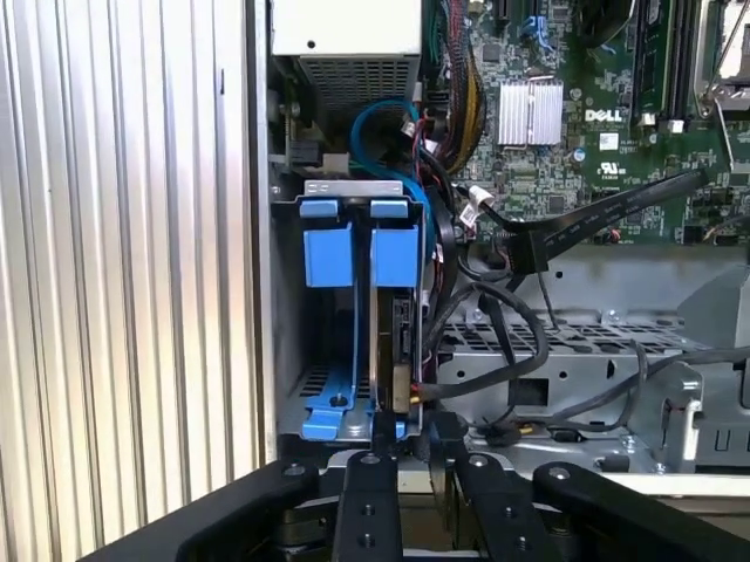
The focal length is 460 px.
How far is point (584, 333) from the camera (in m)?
0.330
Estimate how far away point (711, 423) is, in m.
0.273
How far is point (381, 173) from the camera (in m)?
0.264
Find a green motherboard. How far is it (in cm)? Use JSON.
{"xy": [534, 182], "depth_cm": 33.6}
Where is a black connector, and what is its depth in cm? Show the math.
Position in the image: (527, 251)
Edges: (524, 232), (530, 274)
Size in pixels = sqrt((530 - 524)**2 + (274 - 232)**2) = 42 px
Physical size ~ 1.4 cm
Distance from the camera = focal length * physical size / size in pixels = 460 * 1.4 / 42 = 15.3 cm
